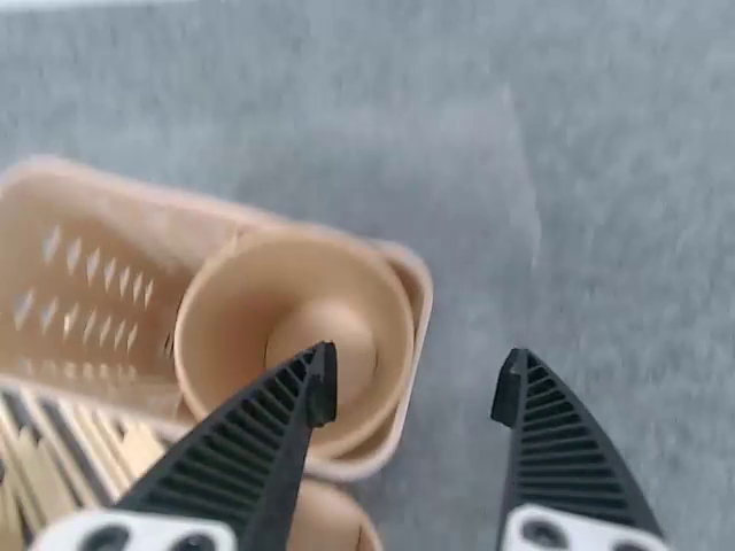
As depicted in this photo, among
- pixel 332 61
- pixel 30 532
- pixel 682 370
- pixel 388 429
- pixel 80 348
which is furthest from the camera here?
pixel 332 61

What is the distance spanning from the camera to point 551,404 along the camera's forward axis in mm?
106

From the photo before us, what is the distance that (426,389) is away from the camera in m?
0.319

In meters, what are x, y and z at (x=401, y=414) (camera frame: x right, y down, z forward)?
(0.007, 0.043, 0.159)

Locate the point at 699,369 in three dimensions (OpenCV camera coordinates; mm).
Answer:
(206, 60, 333)

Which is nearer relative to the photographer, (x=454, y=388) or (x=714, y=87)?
(x=454, y=388)

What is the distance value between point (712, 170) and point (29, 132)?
1.551 feet

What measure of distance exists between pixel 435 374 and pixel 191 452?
0.802 ft

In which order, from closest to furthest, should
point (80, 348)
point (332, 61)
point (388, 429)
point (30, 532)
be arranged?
point (388, 429)
point (80, 348)
point (30, 532)
point (332, 61)

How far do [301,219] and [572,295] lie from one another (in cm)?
18.5

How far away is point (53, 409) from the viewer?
30.3 cm

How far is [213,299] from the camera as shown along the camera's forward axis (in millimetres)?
165

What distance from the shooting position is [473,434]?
315 mm

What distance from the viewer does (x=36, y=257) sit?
0.190 metres

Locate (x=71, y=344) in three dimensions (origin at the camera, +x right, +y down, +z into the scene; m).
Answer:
(-0.127, 0.029, 0.215)

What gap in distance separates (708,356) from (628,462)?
0.288 ft

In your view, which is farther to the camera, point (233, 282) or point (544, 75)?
point (544, 75)

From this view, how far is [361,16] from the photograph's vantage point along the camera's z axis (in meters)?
0.387

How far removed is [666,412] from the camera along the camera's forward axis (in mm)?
325

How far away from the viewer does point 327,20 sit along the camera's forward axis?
1.261 feet

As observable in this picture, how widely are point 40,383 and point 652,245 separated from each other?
0.353 m

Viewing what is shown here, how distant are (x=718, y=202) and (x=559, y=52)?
0.157 meters

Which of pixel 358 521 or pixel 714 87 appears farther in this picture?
pixel 714 87
